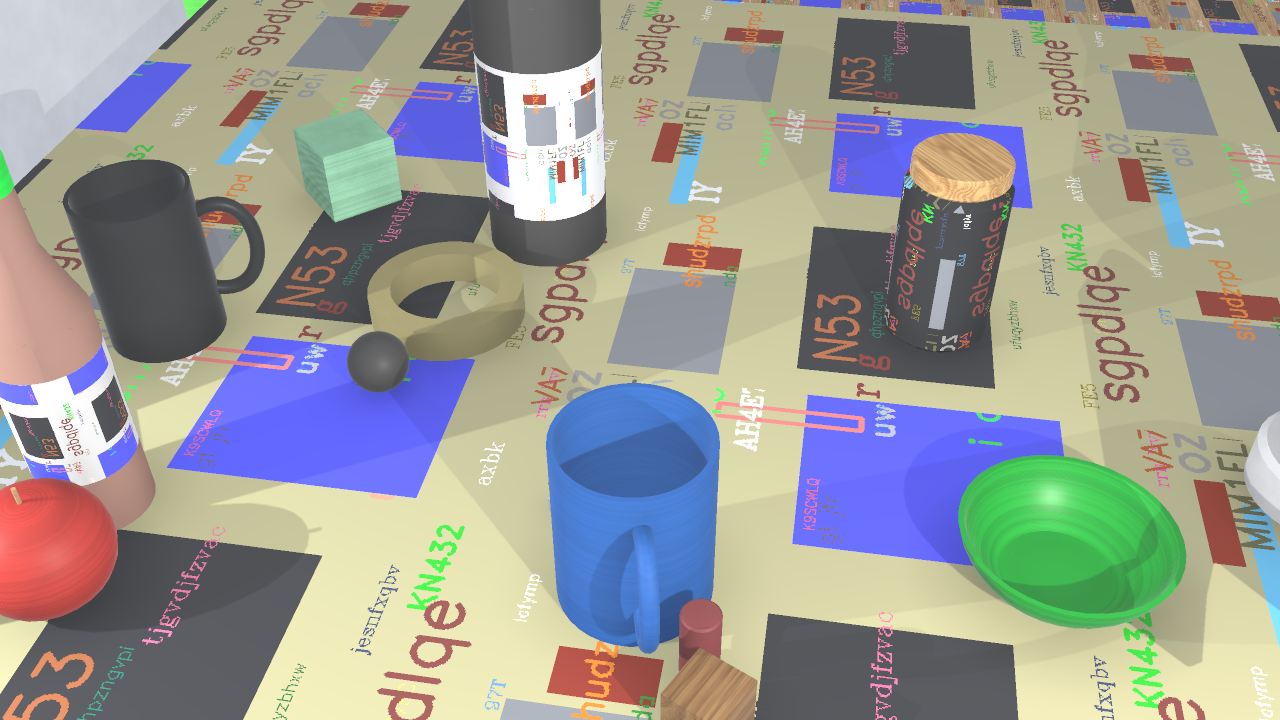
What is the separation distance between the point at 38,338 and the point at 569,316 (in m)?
0.354

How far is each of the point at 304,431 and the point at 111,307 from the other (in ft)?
0.518

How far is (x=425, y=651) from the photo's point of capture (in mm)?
661

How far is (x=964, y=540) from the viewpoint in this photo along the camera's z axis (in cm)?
66.9

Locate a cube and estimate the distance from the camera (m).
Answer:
[348, 164], 0.955 m

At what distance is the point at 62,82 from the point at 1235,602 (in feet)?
3.601

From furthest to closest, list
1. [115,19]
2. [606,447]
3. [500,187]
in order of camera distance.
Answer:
[115,19], [500,187], [606,447]

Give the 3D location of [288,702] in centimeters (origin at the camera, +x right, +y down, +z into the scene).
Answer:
(-17.8, 17.3, 63.7)

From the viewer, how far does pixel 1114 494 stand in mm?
708

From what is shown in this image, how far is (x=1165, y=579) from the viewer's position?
661 millimetres

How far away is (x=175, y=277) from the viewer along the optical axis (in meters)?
0.815

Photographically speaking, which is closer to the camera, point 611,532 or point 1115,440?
point 611,532

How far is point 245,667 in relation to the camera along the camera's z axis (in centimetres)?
65.4

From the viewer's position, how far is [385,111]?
1.115 meters

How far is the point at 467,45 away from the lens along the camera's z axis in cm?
121.6

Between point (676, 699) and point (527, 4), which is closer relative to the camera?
point (676, 699)

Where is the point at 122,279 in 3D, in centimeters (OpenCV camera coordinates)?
(-33.0, -5.1, 80.3)

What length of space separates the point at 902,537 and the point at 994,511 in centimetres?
5.4
